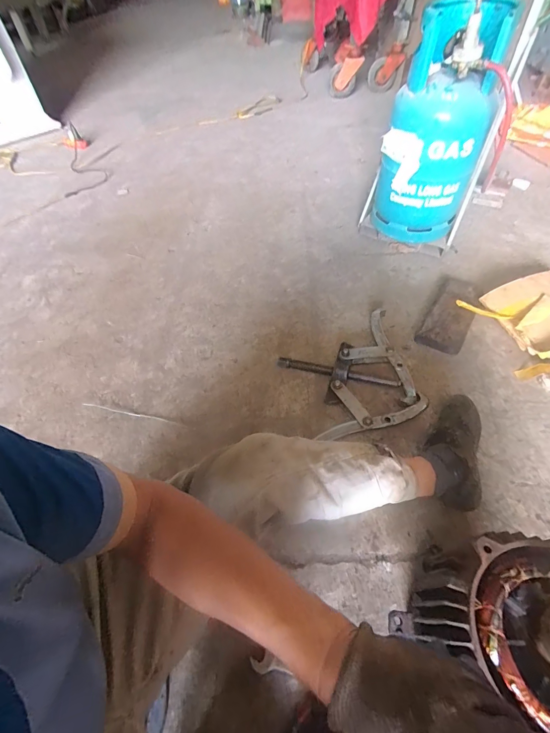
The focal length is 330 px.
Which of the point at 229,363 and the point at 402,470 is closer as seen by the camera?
the point at 402,470

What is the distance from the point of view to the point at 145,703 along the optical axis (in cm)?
38.6

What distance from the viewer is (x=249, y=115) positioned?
2.320m

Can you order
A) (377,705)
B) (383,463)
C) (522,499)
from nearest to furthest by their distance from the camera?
(377,705) → (383,463) → (522,499)

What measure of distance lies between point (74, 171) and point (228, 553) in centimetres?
247.7

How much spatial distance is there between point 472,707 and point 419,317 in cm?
96.6

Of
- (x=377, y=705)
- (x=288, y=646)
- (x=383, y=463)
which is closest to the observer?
(x=377, y=705)

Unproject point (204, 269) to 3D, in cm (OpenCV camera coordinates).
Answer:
(-27.4, -37.4, 127.1)

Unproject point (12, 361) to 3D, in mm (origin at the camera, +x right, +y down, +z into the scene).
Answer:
(-845, -17, 1055)

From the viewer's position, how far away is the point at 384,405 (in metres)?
0.844

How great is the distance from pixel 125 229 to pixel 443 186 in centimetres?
133.5

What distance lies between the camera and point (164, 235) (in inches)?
55.92

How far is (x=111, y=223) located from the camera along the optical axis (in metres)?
1.578

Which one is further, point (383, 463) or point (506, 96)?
point (506, 96)

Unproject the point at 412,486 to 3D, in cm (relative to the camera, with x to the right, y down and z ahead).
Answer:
(26.1, 22.8, 62.4)

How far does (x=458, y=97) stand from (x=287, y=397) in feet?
3.027

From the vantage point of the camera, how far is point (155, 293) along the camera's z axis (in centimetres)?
119.2

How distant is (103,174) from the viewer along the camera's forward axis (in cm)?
187.4

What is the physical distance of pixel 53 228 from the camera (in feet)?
4.922

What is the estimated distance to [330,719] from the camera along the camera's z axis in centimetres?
22.8

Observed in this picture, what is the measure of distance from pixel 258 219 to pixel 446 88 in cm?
82.3

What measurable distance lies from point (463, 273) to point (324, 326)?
552mm

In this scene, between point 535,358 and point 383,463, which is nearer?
point 383,463
